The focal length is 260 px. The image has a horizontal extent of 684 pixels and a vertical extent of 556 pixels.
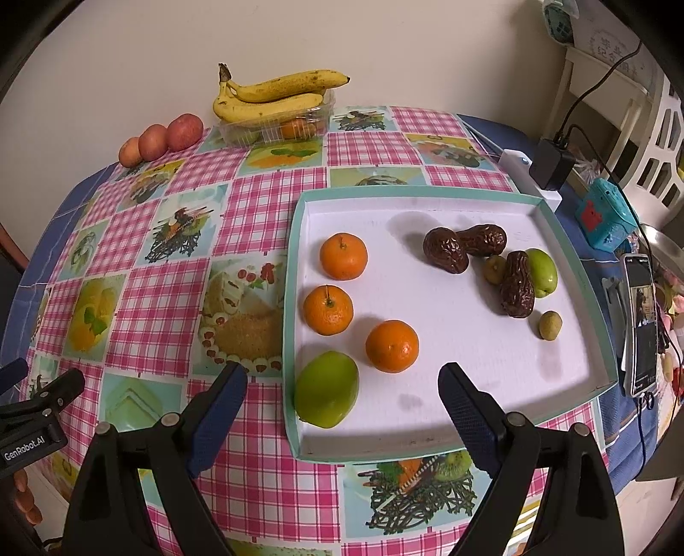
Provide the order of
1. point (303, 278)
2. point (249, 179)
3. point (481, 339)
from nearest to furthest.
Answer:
point (481, 339), point (303, 278), point (249, 179)

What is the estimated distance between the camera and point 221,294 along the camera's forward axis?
220 mm

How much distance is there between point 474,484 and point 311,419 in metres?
0.129

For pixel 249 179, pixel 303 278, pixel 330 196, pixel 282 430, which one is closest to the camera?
pixel 282 430

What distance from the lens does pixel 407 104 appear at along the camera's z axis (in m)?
0.404

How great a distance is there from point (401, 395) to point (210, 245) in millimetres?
231

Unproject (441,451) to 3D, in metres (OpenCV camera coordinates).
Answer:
(0.060, 0.094, 0.129)

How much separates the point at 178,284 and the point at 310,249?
0.139 m

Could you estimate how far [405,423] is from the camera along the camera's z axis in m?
0.160

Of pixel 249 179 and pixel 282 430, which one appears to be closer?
pixel 282 430

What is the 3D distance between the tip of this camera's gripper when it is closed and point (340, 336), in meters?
0.064

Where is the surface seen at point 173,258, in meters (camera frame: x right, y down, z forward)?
(-0.182, -0.038, 0.244)

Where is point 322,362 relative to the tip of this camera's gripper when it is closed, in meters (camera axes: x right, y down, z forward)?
(-0.012, 0.006, 0.026)

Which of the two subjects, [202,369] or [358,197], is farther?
[358,197]

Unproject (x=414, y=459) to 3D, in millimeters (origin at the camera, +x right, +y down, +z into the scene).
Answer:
(51, 114, 149)

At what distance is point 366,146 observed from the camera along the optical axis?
317mm

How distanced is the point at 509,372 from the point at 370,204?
201 millimetres

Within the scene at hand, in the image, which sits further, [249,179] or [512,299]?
[249,179]

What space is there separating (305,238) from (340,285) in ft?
0.204

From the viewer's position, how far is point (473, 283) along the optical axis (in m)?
0.209

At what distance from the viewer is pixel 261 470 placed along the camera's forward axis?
147 millimetres

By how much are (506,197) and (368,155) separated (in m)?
0.178

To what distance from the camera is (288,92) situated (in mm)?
306

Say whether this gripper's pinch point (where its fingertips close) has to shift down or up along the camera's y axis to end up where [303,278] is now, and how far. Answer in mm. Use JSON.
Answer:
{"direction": "up", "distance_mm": 49}

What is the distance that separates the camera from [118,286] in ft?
0.756

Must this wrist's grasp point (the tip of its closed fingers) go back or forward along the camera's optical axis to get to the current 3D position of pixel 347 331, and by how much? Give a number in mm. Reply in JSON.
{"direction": "forward", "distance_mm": 66}

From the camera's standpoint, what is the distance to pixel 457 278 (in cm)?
21.3
